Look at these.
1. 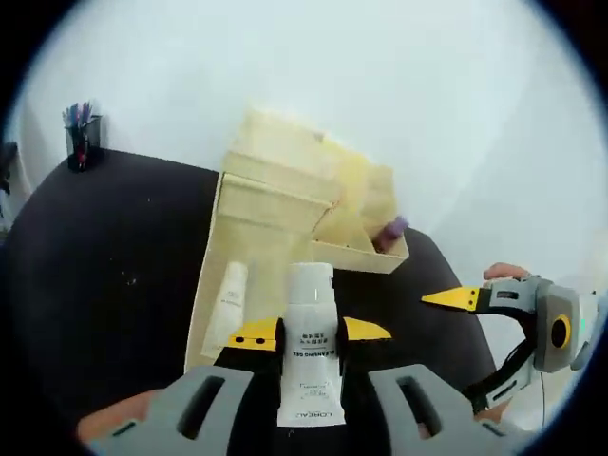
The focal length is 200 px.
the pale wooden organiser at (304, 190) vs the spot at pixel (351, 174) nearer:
The pale wooden organiser at (304, 190)
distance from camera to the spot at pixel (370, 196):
0.397 meters
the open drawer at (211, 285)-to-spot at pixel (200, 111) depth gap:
0.106 meters
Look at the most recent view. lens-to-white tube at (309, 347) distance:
0.088 meters
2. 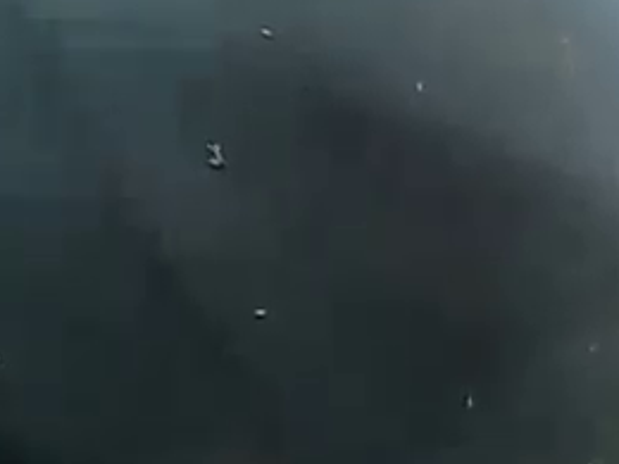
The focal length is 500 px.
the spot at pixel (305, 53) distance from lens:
0.216 meters
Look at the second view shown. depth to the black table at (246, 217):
0.183 meters
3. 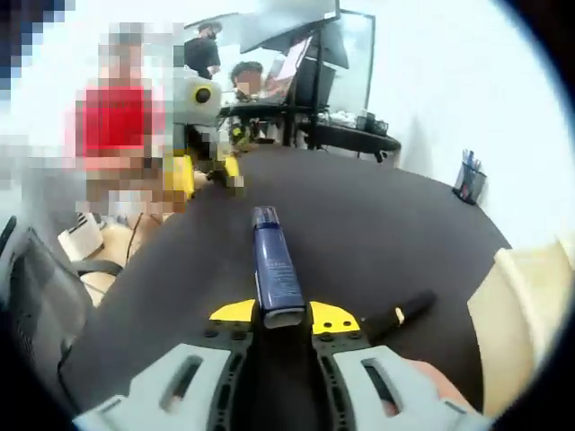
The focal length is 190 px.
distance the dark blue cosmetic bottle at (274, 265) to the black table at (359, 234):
0.128 meters
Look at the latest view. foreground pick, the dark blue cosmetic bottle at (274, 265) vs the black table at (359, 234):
The dark blue cosmetic bottle
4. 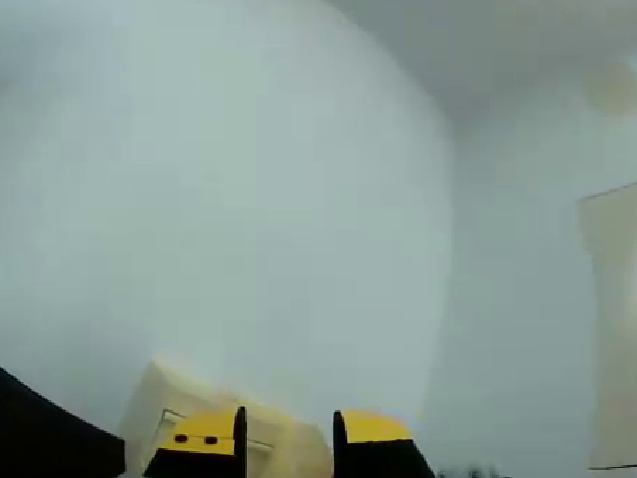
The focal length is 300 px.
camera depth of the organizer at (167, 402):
0.223 meters
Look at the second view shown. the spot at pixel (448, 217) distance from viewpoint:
0.210 meters
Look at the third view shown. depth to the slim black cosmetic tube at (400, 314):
0.111 meters
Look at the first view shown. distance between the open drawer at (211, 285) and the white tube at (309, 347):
0.145 meters
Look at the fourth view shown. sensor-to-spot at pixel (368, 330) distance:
0.680 meters
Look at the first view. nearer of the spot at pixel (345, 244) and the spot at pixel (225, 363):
The spot at pixel (225, 363)
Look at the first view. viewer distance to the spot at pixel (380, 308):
0.307 meters
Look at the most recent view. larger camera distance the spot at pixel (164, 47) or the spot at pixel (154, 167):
The spot at pixel (164, 47)
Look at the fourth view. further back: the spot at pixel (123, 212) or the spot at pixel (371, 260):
The spot at pixel (371, 260)
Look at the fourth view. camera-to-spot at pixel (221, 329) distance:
0.478 meters
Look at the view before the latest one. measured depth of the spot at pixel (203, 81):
0.173 meters
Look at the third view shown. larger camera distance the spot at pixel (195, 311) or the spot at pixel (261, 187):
The spot at pixel (261, 187)
